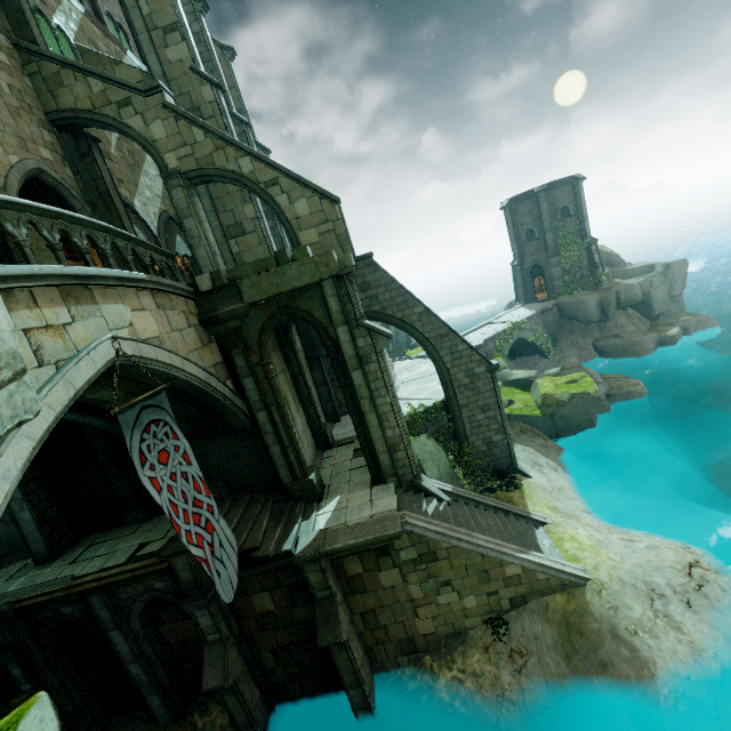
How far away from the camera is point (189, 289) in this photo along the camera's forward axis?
10.7 m

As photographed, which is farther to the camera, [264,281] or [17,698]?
[264,281]

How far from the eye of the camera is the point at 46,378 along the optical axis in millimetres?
5746

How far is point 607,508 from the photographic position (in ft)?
50.5

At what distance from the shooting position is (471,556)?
10.6 meters

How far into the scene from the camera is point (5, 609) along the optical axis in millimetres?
10367

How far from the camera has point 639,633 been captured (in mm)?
9914

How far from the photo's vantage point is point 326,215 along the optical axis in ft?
46.9

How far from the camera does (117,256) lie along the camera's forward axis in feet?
48.3

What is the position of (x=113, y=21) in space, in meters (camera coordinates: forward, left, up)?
(22.00, 15.16, 20.73)

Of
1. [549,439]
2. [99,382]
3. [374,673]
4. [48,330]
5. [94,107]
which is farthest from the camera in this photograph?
[549,439]

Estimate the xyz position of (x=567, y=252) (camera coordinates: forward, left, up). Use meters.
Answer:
(31.94, -17.62, 9.83)

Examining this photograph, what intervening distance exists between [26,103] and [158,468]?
48.3 ft

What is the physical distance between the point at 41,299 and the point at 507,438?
1613cm

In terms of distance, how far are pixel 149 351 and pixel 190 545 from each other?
4.27 m

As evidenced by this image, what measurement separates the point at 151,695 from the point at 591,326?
117 feet

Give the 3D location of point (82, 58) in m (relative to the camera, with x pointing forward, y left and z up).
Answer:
(16.84, 13.03, 14.13)

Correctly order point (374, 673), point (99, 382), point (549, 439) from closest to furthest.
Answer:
point (99, 382), point (374, 673), point (549, 439)

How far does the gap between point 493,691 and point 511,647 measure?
3.92 ft

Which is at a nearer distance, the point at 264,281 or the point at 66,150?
the point at 264,281

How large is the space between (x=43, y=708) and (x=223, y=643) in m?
6.67

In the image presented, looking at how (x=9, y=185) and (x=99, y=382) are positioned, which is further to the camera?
(x=9, y=185)

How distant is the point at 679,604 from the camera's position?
34.4 ft
